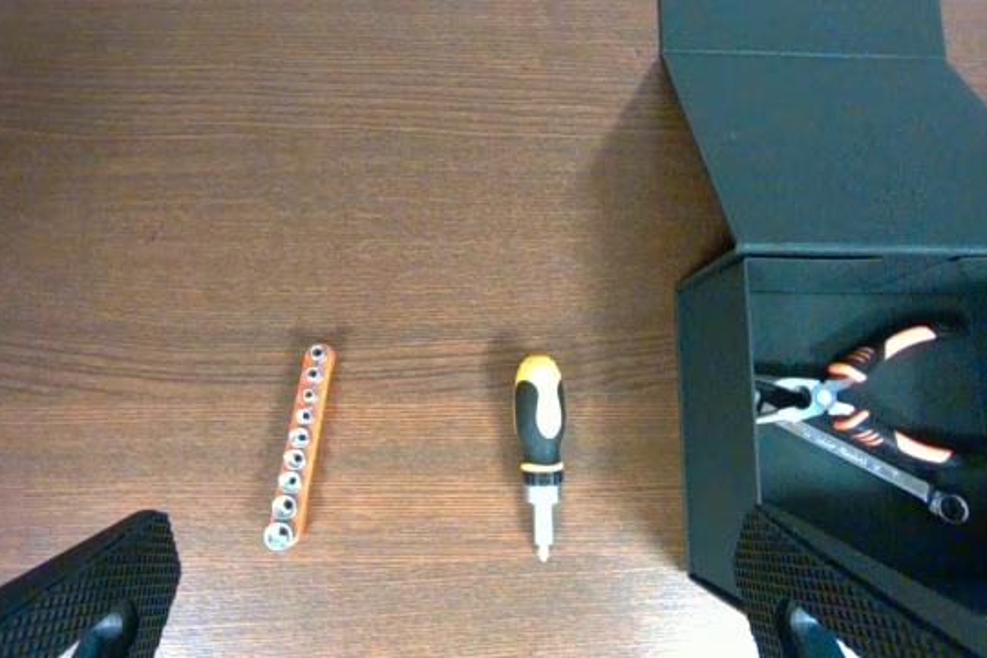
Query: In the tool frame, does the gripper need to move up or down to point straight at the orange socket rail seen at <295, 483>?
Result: down
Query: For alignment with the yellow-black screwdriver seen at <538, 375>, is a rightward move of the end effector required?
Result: yes
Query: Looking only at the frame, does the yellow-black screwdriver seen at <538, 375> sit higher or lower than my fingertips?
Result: higher
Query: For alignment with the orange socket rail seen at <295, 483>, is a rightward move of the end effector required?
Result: no
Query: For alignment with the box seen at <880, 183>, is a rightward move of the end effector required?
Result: yes
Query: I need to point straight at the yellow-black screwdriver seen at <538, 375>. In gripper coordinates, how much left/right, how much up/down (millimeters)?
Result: 45 millimeters right, 103 millimeters down
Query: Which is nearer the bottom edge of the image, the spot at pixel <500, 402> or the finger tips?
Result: the finger tips
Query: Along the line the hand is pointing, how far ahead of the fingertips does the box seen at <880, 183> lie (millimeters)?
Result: 268 millimeters
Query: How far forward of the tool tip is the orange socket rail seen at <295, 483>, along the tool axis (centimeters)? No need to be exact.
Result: 20 centimeters
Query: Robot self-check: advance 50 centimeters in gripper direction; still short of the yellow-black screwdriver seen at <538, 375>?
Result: no
